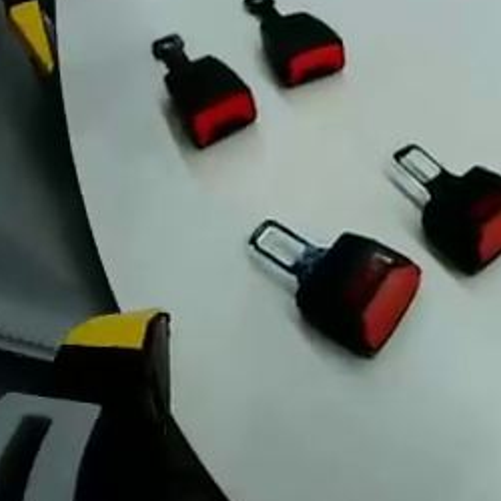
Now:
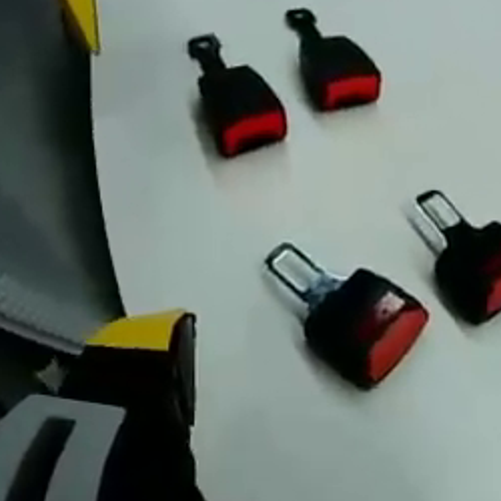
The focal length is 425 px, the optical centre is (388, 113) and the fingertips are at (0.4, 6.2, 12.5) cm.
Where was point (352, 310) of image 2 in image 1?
[341, 276]
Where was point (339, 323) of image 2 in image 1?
[330, 291]
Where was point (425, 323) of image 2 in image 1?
[419, 279]
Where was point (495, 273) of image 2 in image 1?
[484, 219]
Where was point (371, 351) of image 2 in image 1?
[366, 315]
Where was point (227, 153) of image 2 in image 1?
[201, 144]
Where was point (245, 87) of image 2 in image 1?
[211, 76]
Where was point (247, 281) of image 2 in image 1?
[233, 263]
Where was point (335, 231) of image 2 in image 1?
[316, 201]
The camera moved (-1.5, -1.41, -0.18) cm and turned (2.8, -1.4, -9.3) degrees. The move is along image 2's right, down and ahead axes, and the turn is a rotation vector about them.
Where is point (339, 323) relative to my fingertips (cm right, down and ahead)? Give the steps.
Match in image 1: (330, 291)
Lens distortion: too large to triangulate
Depth by eye ≈ 18.8 cm
Right of the camera ≈ -2.4 cm
Down from the camera ≈ 10.2 cm
From the fingertips = (right, down, depth) − fingertips = (-2.4, 10.2, 18.8) − (0.4, 6.2, 12.5) = (-2.8, 4.0, 6.3) cm
Would closing now pinch that exact spot? no
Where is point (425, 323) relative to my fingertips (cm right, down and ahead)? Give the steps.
Match in image 1: (419, 279)
Lens distortion: too large to triangulate
Depth by eye ≈ 20.2 cm
Right of the camera ≈ 2.0 cm
Down from the camera ≈ 11.0 cm
From the fingertips = (right, down, depth) − fingertips = (2.0, 11.0, 20.2) − (0.4, 6.2, 12.5) = (1.6, 4.8, 7.7) cm
Would closing now pinch that exact spot? no
